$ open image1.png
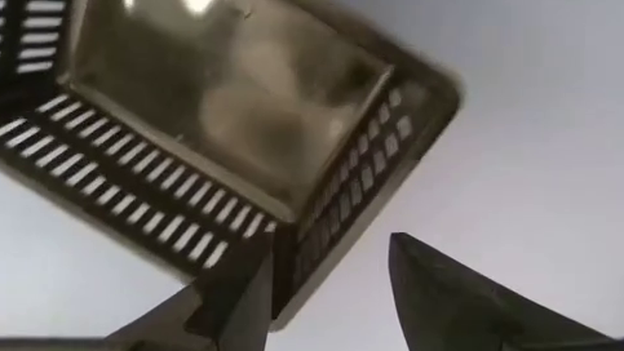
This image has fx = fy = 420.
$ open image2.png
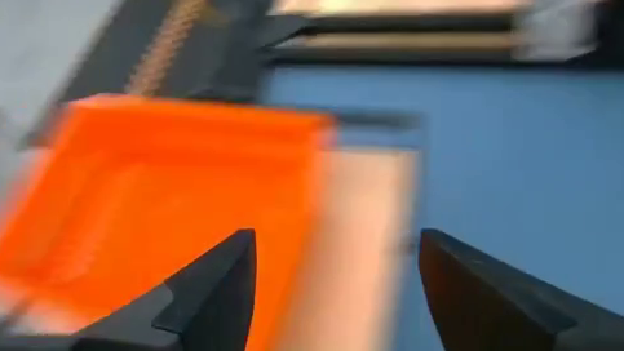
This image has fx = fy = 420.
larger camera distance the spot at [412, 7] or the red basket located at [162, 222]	The spot at [412, 7].
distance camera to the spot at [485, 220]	36 centimetres.
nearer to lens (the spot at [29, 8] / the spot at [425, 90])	The spot at [425, 90].
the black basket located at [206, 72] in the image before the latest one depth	18 centimetres.
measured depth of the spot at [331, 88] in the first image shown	17 centimetres.
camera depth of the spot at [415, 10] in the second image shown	48 centimetres.
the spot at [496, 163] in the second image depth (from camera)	38 centimetres.
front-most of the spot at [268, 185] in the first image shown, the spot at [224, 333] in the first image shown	The spot at [224, 333] in the first image shown.
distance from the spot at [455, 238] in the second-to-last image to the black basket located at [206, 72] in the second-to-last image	13 centimetres.
